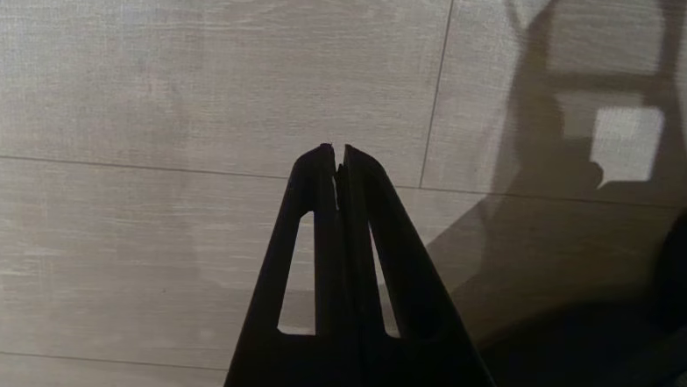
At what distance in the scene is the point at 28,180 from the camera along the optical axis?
0.443 metres

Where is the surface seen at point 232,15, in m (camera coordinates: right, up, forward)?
(-0.081, 0.129, 0.407)

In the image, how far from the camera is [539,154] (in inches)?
18.38

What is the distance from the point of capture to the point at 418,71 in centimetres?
43.3

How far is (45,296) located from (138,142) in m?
0.175

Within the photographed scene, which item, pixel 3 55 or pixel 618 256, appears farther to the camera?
pixel 618 256

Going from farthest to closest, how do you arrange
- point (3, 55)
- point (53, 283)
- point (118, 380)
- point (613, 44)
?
point (118, 380), point (53, 283), point (613, 44), point (3, 55)

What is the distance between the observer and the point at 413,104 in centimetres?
44.3

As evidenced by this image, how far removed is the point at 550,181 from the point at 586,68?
0.091 m

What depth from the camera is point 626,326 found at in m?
0.502

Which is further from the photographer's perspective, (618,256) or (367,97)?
(618,256)

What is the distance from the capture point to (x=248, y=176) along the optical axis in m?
0.455

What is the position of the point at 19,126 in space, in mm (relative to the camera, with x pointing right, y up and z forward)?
(-255, 53, 426)

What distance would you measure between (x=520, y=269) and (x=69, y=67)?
0.403 m

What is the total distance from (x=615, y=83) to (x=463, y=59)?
117 millimetres

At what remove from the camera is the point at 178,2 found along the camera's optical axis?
0.400 m

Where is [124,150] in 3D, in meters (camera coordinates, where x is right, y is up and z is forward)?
(-0.174, 0.035, 0.439)

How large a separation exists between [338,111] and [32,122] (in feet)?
0.787

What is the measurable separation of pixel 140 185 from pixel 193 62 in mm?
111

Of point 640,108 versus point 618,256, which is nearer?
point 640,108

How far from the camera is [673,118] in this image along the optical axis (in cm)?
46.3

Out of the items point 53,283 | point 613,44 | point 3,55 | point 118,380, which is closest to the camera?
point 3,55

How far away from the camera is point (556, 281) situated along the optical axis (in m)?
0.515
